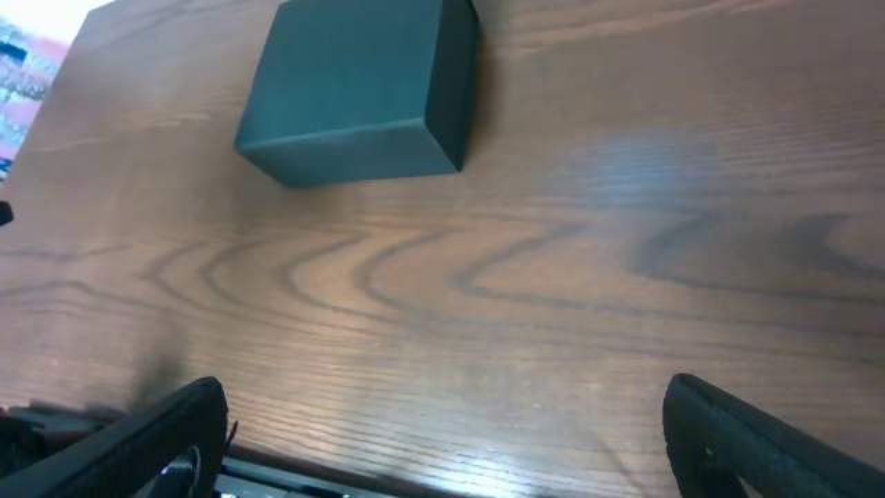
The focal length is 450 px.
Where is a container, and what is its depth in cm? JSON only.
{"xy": [358, 90], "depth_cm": 37.6}
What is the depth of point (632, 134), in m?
0.355
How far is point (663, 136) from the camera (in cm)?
34.5
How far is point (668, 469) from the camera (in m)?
0.271
